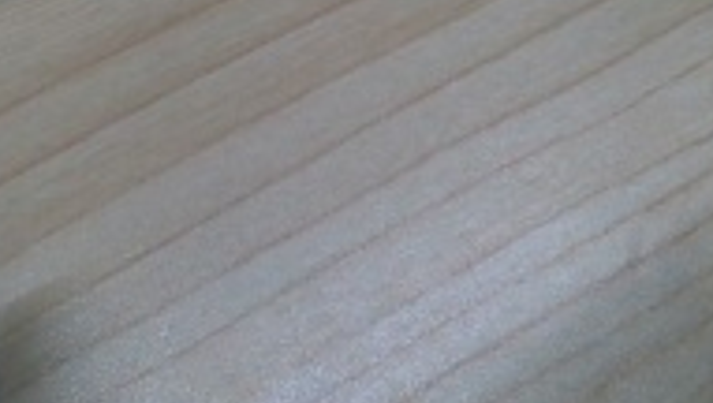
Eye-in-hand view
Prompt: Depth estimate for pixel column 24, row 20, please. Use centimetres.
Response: 12.1 cm

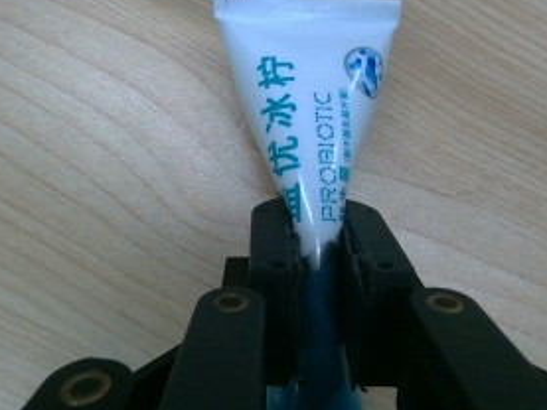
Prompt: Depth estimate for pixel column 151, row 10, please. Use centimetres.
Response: 12.9 cm

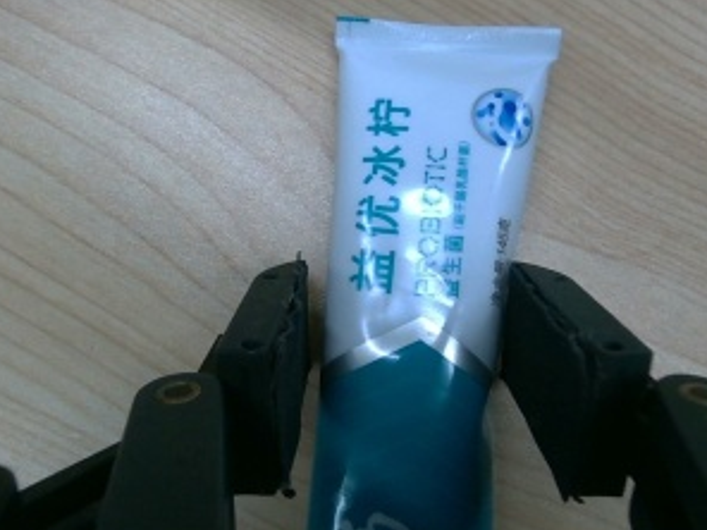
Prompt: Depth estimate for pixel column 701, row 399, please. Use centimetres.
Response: 6.3 cm

